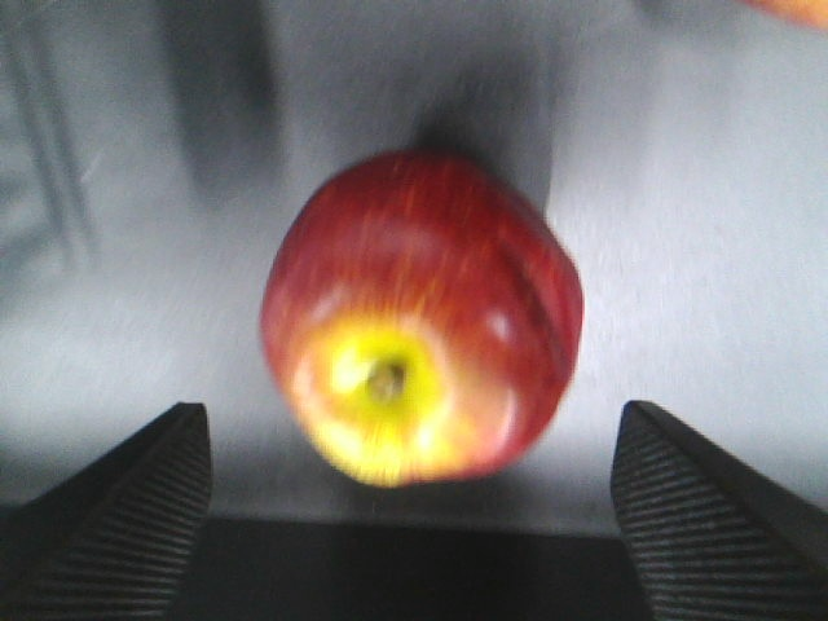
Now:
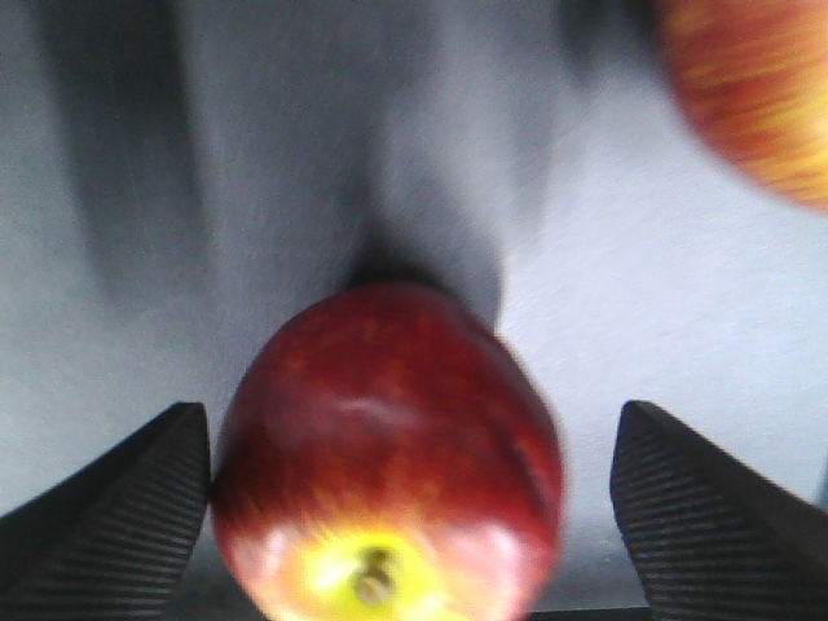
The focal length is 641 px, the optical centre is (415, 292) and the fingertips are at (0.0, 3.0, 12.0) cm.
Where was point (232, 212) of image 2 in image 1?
[301, 101]
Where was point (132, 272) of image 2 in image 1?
[219, 165]
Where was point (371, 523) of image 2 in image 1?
[381, 315]
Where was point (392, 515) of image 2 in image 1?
[399, 310]
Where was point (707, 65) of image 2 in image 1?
out of view
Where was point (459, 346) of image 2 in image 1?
[477, 185]
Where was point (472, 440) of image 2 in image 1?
[476, 251]
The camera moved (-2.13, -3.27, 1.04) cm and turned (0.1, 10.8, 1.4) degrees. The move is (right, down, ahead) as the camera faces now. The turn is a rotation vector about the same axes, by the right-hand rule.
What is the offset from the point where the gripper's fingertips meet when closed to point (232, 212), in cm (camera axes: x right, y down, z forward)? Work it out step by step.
In image 1: (301, 101)
Lens distortion: small
Without the rotation = (301, 101) rotated by (-0.1, -10.8, -1.4) degrees = (166, 96)
Disparity in y = 96 - 212 = -116 px
Pixels from centre = 96 - 292 = -196 px
Depth = (focal length × move down - pixels from centre × move ahead) / disparity = (641 × (-3.27) - (-196) × 1.04) / (-116) = (-2096.07 - (-203.84)) / (-116) = -1892.23 / (-116) = 16.3 cm
Right of the camera = (x - centre x) × depth / focal length = (232 - 415) × 16.3 / 641 = -4.7 cm
Down from the camera = (y - centre y) × depth / focal length = (212 - 292) × 16.3 / 641 = -2.0 cm
Offset = (right, down, depth) - fingertips = (-4.7, -2.0, 16.3) - (0.0, 3.0, 12.0) = (-4.7, -5.0, 4.3) cm
Between the fingers? no
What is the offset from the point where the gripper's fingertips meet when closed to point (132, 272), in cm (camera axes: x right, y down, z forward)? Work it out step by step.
In image 1: (219, 165)
Lens distortion: small
Without the rotation = (219, 165) rotated by (-0.1, -10.8, -1.4) degrees = (74, 163)
Disparity in y = 163 - 272 = -109 px
Pixels from centre = 163 - 292 = -129 px
Depth = (focal length × move down - pixels from centre × move ahead) / disparity = (641 × (-3.27) - (-129) × 1.04) / (-109) = (-2096.07 - (-134.16)) / (-109) = -1961.91 / (-109) = 18.0 cm
Right of the camera = (x - centre x) × depth / focal length = (132 - 415) × 18.0 / 641 = -7.9 cm
Down from the camera = (y - centre y) × depth / focal length = (272 - 292) × 18.0 / 641 = -0.6 cm
Offset = (right, down, depth) - fingertips = (-7.9, -0.6, 18.0) - (0.0, 3.0, 12.0) = (-7.9, -3.6, 6.0) cm
Between the fingers? no
